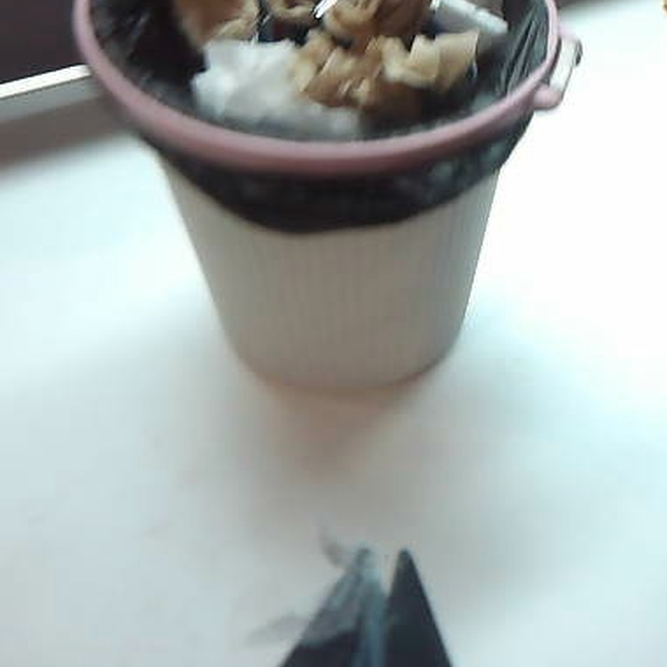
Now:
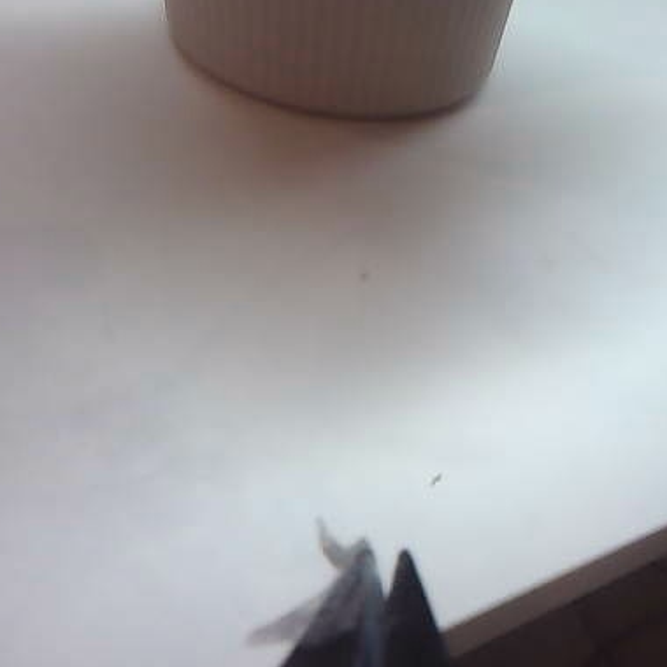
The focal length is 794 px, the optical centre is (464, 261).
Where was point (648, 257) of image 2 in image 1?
[587, 493]
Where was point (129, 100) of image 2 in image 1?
[206, 412]
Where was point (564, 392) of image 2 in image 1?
[524, 643]
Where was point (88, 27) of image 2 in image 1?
[163, 332]
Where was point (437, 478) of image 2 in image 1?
out of view
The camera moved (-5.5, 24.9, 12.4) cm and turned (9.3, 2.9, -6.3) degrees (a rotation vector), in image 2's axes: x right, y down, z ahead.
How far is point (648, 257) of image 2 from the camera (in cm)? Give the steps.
Match in image 1: (587, 493)
Lens distortion: small
With the camera's turn undone = (587, 493) rotated by (-9.3, -2.9, 6.3) degrees = (518, 650)
Shift in y = 650 - 257 = 393 px
Pixels from centre = 650 - 261 = 389 px
Depth = (focal length · move down - pixels from centre · move ahead) / shift = (794 · 24.9 - 389 · 12.4) / 393 = (19770.6 - 4823.6) / 393 = 14947 / 393 = 38.0 cm
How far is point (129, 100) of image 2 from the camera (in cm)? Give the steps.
Match in image 1: (206, 412)
Lens distortion: small
With the camera's turn undone = (206, 412) rotated by (-9.3, -2.9, 6.3) degrees = (125, 521)
Shift in y = 521 - 100 = 421 px
Pixels from centre = 521 - 261 = 260 px
Depth = (focal length · move down - pixels from centre · move ahead) / shift = (794 · 24.9 - 260 · 12.4) / 421 = (19770.6 - 3224) / 421 = 16546.6 / 421 = 39.3 cm
